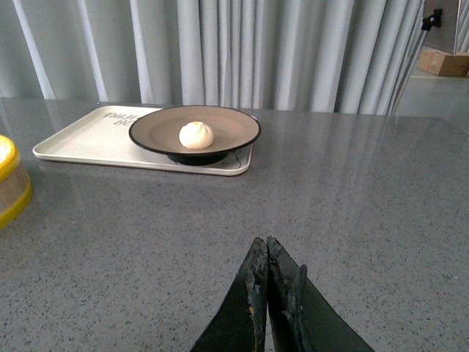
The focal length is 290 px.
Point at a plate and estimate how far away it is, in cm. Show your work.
Pixel: (154, 132)
Opposite edges: (130, 135), (259, 135)
Apparent span = 259 - 130 = 129 px
Actual span ~ 21.1 cm
Depth = focal length * actual span / apparent span = 290 * 21.1 / 129 = 47.4 cm
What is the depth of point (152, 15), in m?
0.658
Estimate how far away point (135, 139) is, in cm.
45.9
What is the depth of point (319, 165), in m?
0.500
